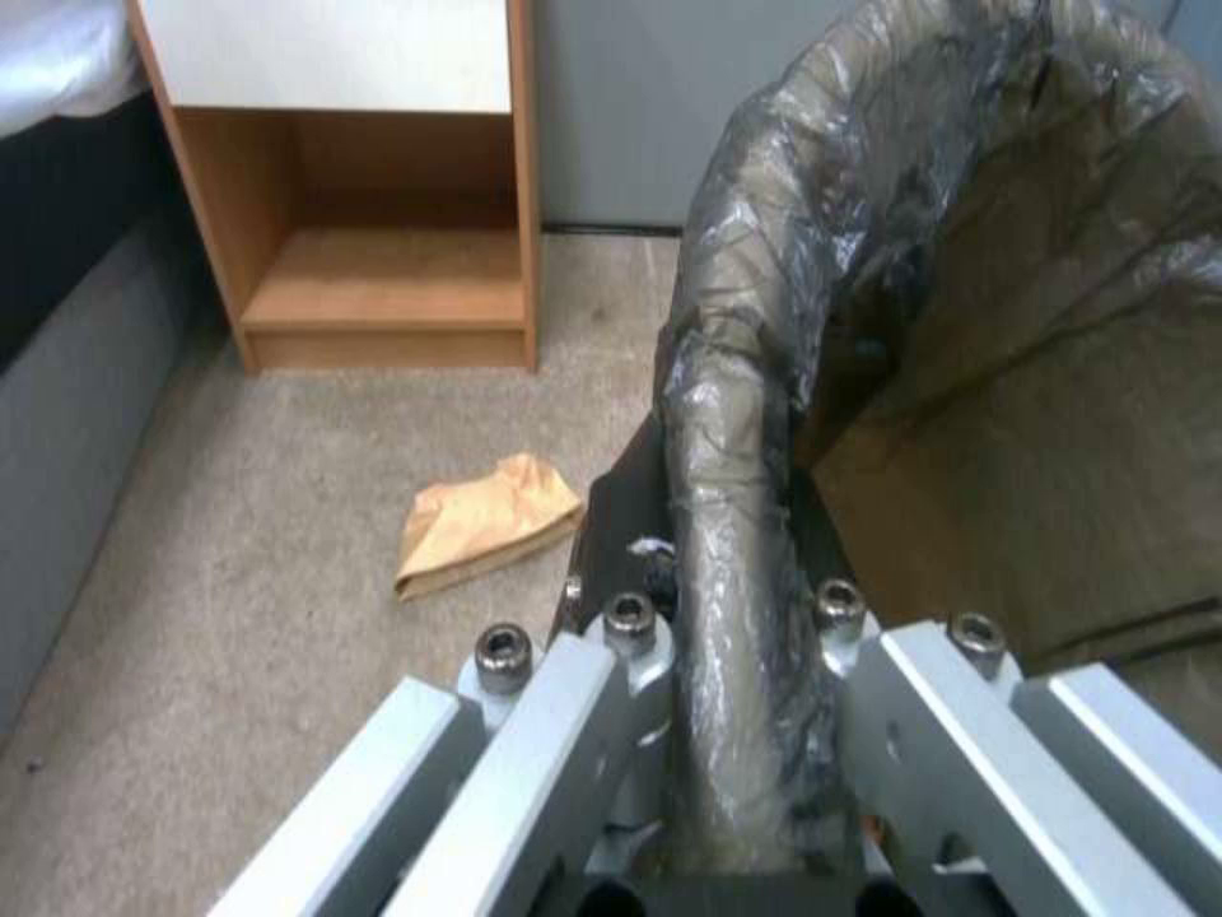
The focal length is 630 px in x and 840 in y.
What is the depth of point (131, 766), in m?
0.530
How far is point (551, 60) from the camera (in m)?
0.927
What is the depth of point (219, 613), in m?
0.620
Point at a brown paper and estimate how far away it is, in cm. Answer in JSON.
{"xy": [472, 526], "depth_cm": 63.4}
